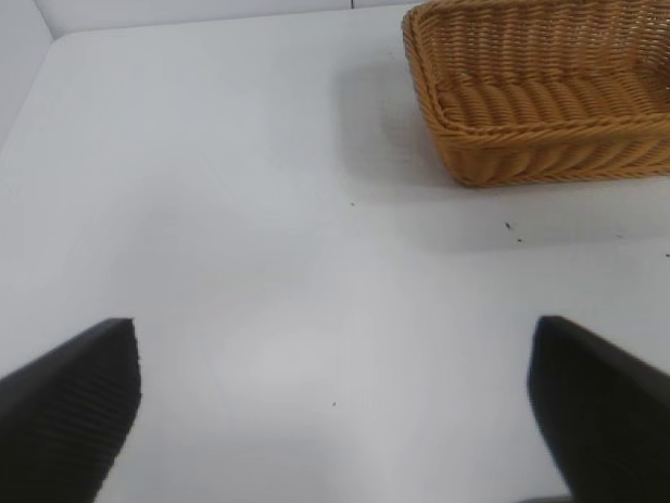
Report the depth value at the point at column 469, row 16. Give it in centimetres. About 46.9 centimetres.
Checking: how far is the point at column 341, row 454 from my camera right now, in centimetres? About 32.5 centimetres.
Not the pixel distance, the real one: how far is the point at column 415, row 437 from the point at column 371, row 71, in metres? About 0.352 metres.
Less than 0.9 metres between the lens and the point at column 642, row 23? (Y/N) Y.
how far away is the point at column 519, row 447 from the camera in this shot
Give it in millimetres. About 328 millimetres.
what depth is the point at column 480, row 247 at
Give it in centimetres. About 40.7 centimetres.
